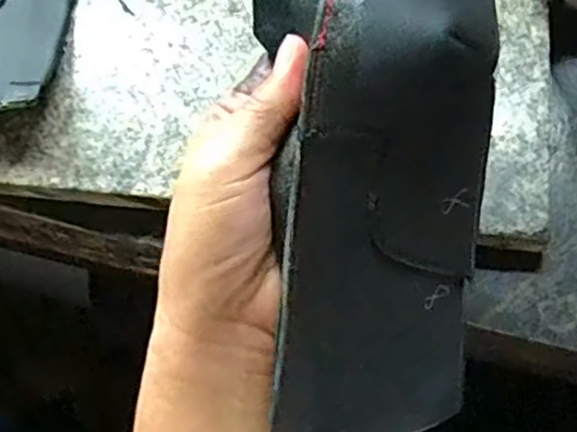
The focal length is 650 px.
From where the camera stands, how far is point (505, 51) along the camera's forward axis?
12.95 inches

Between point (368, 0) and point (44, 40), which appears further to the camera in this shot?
point (44, 40)

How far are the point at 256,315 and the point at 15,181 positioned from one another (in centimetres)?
16.1

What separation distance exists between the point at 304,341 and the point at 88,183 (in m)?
0.151

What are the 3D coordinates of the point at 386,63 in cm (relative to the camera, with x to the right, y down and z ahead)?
(3.4, -5.2, 21.9)

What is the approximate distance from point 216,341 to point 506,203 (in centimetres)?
14.9

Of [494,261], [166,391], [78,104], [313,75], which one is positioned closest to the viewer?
[313,75]

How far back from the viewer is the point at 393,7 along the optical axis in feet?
0.721

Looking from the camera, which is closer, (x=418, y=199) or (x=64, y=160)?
(x=418, y=199)

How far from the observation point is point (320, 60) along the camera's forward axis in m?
0.218

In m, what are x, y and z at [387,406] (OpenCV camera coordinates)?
(0.038, 0.071, 0.251)

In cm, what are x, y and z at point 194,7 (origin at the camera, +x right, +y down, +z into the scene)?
(-5.1, -11.6, 36.1)

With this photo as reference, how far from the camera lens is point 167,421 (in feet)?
0.812

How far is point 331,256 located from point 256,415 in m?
0.065

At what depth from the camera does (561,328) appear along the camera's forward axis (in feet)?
0.960

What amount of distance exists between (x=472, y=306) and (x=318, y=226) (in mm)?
110

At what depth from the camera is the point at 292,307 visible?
0.232m

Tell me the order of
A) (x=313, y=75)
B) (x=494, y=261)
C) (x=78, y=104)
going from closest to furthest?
1. (x=313, y=75)
2. (x=494, y=261)
3. (x=78, y=104)

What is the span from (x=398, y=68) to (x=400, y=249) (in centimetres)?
6.9

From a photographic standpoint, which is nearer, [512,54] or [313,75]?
[313,75]

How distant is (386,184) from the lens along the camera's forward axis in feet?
0.781

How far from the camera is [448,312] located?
0.854ft

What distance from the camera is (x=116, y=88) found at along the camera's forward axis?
1.142 feet
